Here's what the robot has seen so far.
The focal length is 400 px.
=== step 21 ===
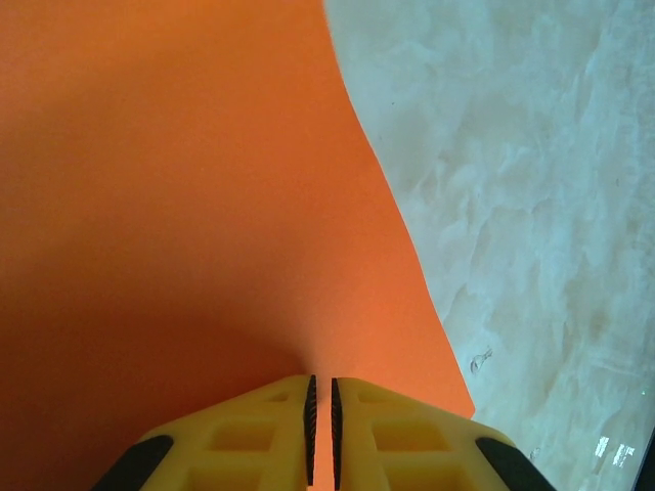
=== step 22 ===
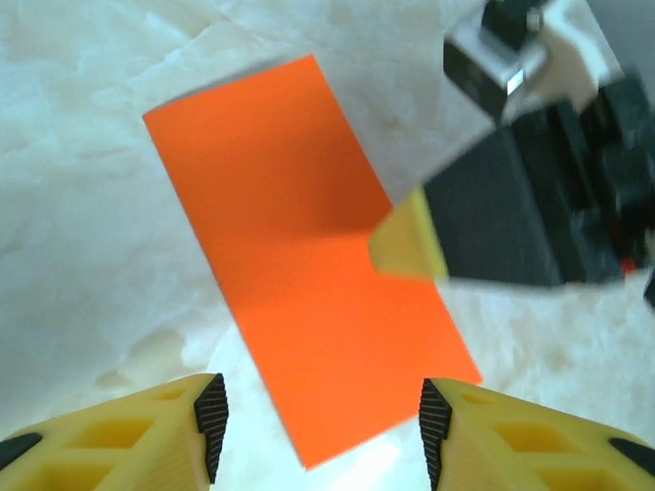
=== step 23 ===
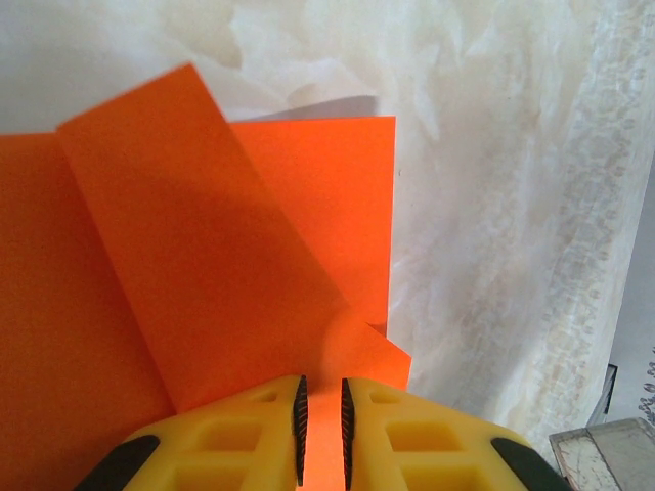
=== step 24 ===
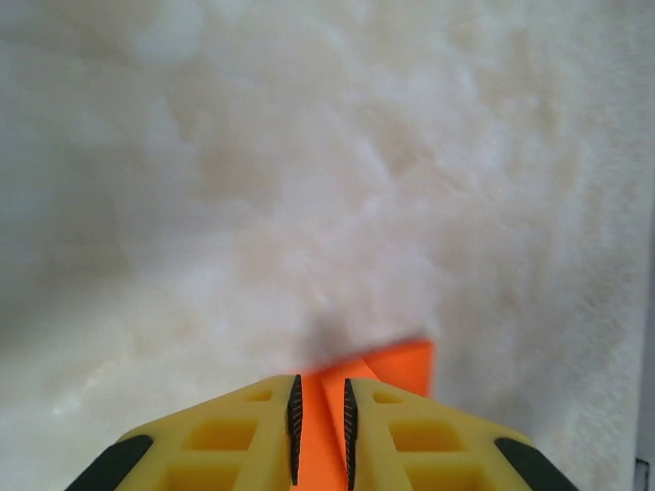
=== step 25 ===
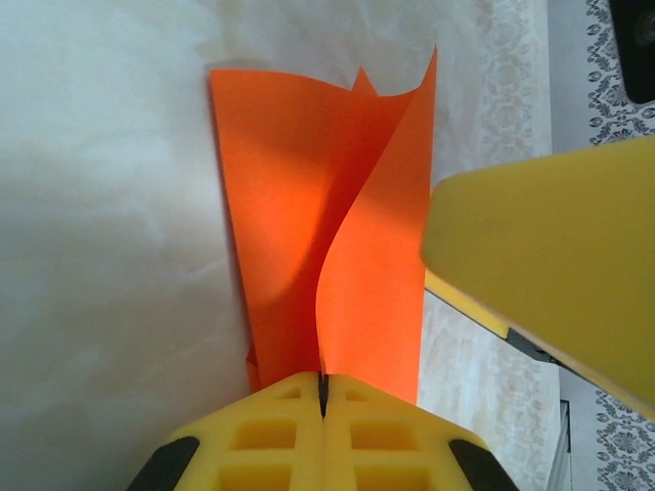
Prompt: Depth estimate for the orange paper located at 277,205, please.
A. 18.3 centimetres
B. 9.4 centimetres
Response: B. 9.4 centimetres

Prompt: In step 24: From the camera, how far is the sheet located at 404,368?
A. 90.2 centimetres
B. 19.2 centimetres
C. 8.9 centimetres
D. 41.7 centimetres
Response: B. 19.2 centimetres

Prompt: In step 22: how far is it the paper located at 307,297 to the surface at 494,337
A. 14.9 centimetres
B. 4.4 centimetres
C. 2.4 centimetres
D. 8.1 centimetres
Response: A. 14.9 centimetres

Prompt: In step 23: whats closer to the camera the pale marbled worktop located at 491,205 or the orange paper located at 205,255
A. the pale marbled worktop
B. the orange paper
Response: B. the orange paper

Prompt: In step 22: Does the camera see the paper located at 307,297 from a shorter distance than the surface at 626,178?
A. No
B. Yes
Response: A. No

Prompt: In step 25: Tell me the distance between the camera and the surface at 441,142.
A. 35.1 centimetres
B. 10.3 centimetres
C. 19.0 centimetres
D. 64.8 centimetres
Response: C. 19.0 centimetres

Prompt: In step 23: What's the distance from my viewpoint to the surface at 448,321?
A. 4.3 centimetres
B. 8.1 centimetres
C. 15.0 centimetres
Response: C. 15.0 centimetres

